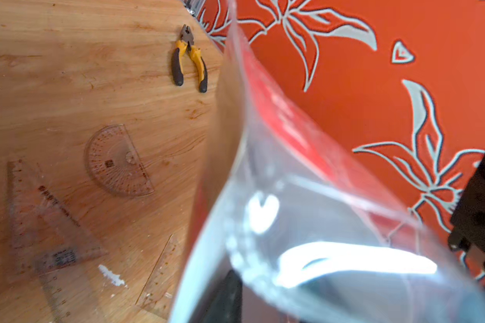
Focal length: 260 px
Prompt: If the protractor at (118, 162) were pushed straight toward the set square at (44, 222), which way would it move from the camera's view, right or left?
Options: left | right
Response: left

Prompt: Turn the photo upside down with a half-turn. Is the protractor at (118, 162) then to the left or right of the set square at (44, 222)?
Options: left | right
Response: left

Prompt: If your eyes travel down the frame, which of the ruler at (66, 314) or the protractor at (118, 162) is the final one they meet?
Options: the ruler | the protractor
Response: the ruler

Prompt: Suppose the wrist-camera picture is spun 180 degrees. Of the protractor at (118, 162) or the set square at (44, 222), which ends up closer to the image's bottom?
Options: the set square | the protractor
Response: the protractor

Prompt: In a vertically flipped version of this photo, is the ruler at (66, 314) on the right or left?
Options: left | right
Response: left

